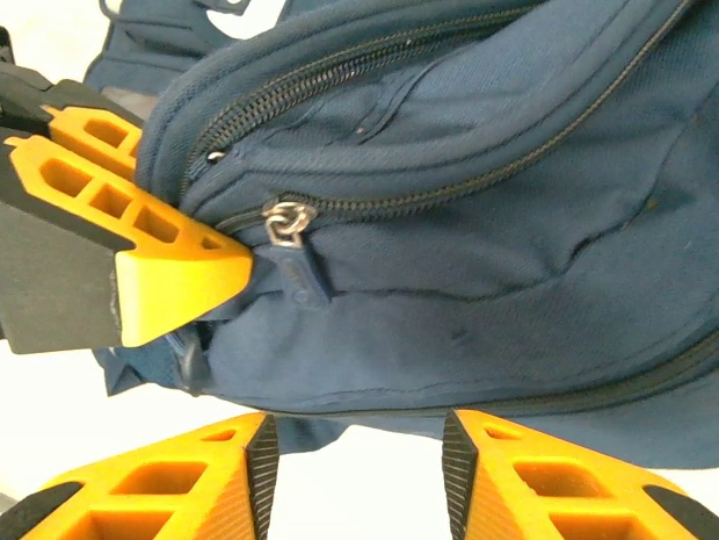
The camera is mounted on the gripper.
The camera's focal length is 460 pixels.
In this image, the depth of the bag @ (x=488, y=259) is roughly 5 in.
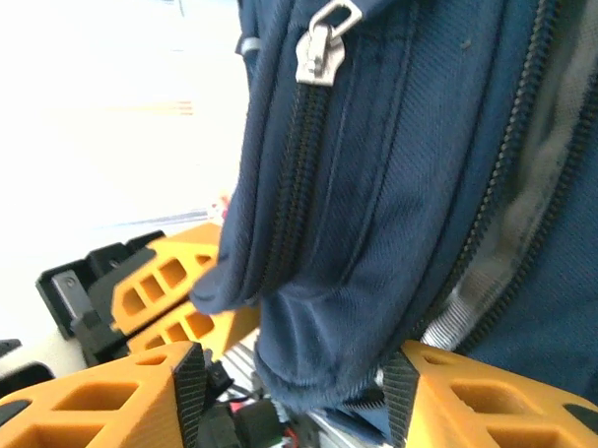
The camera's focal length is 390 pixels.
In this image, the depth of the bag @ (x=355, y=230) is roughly 4 in.
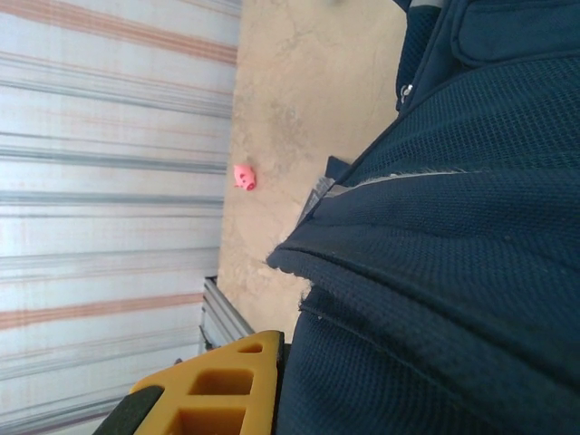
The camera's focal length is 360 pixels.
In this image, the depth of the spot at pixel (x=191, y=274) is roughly 31 in.
